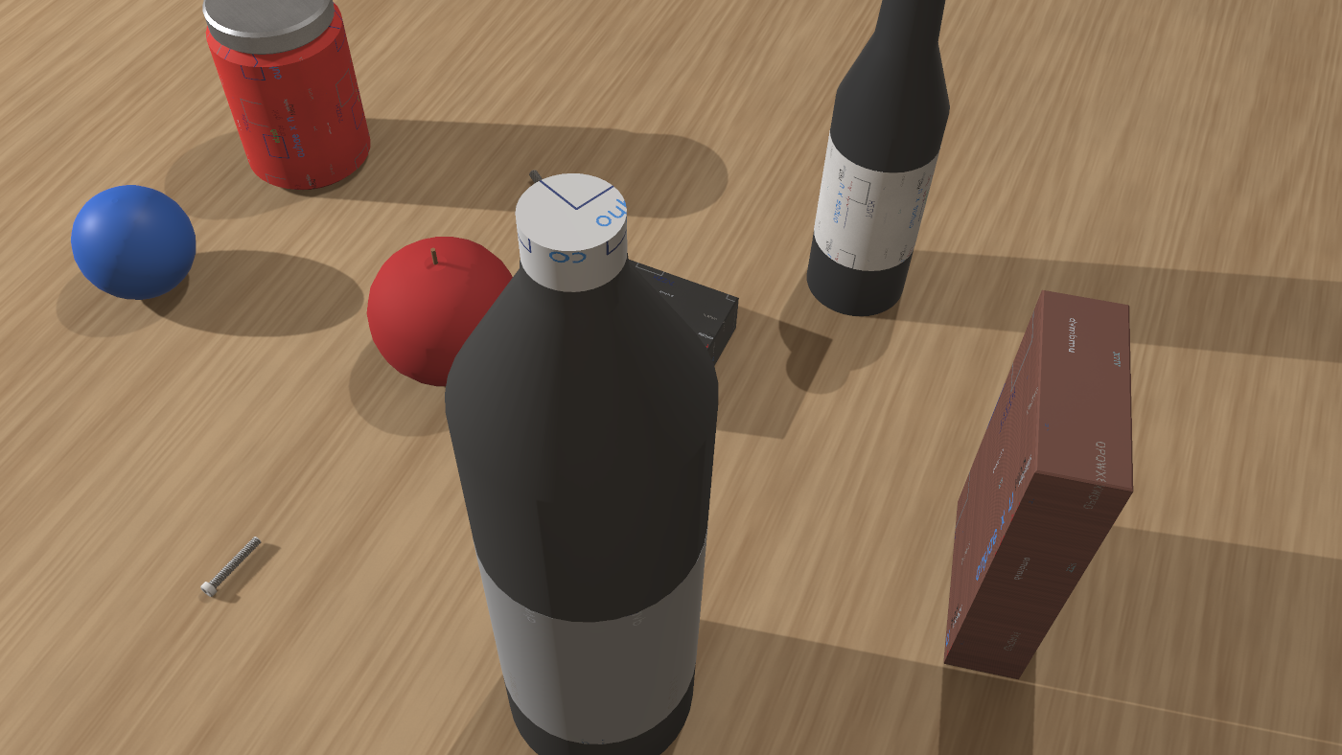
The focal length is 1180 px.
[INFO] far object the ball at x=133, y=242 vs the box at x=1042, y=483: ball
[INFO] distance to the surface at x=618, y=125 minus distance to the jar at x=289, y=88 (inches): 4.5
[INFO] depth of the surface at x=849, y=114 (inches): 23.9
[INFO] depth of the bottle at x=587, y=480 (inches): 13.7
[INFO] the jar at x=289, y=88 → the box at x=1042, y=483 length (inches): 19.5
